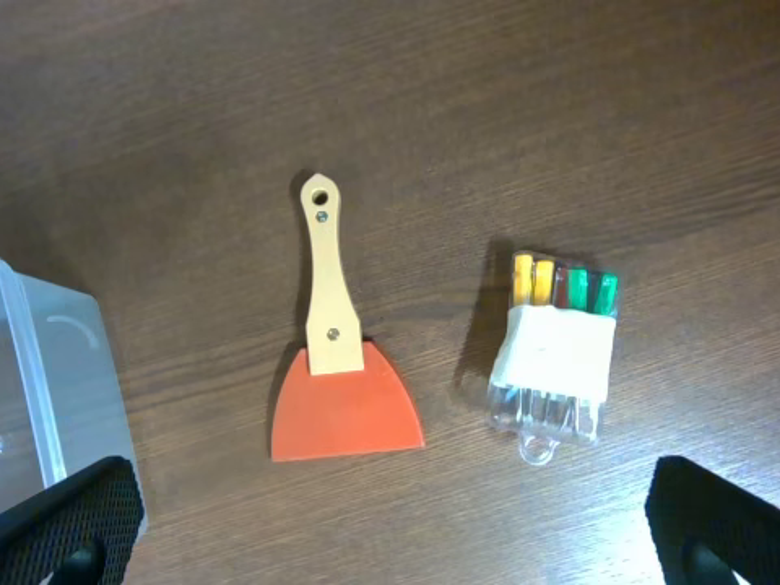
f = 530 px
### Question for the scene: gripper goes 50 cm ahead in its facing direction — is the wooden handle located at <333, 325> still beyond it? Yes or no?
No.

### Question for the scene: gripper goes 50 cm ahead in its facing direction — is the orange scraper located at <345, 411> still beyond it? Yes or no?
No.

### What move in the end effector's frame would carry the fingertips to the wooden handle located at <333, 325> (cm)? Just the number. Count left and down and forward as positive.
3.4, 8.8, 22.3

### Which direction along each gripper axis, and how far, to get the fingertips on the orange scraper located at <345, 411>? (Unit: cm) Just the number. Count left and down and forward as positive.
2.7, 13.9, 20.2

